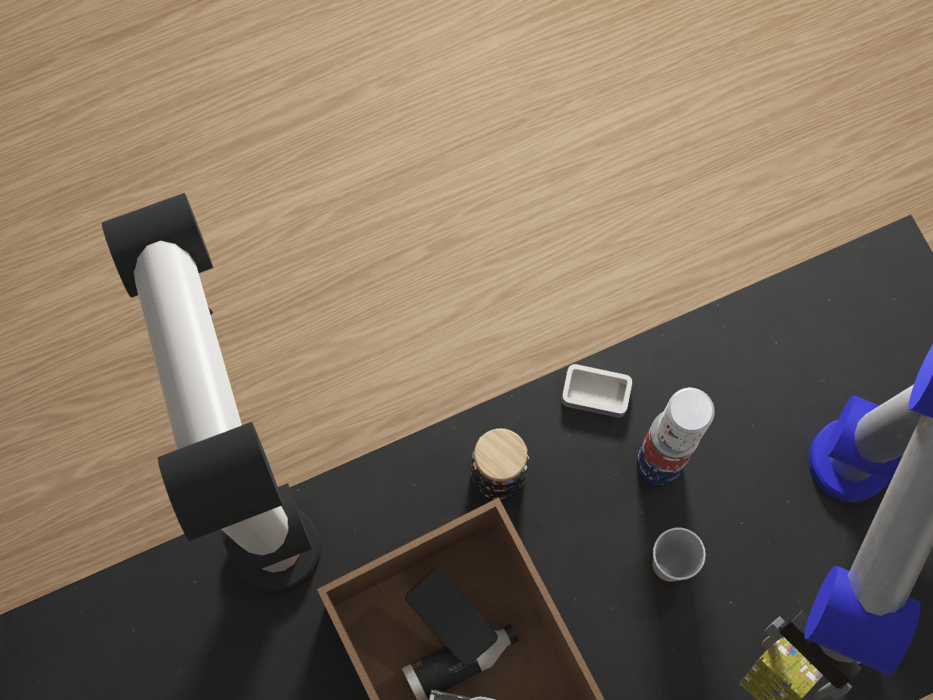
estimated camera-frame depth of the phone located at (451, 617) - 8 feet
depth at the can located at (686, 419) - 7 feet
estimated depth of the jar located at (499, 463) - 8 feet
